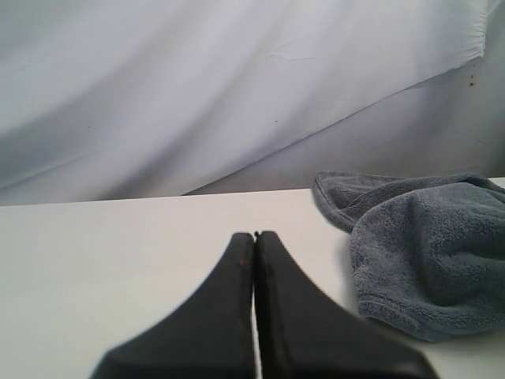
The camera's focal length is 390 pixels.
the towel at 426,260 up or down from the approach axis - Down
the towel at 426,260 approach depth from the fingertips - 15.2 cm
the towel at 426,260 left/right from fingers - Right: 13.0 cm
